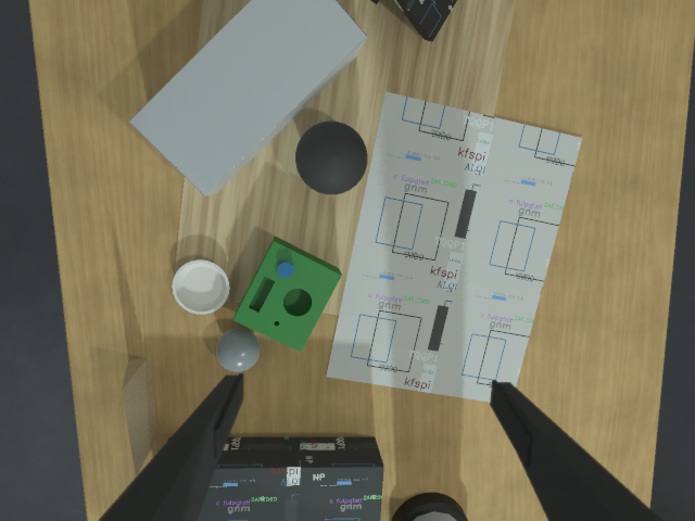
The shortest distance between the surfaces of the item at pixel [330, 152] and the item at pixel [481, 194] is 2.0 cm.
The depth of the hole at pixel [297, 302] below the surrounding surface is 2.2 cm.
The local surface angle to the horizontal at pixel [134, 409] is 90 degrees.
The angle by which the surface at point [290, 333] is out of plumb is 90 degrees.
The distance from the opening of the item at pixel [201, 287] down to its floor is 0.9 cm.
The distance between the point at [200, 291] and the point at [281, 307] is 8.8 cm.
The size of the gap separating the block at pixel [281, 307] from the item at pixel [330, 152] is 5.9 cm.
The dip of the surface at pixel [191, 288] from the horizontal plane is 0 degrees.
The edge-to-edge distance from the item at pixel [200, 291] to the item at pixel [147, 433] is 6.8 cm.
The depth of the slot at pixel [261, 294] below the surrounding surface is 1.2 cm.
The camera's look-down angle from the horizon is 79 degrees.
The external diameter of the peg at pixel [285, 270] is 1.5 cm.
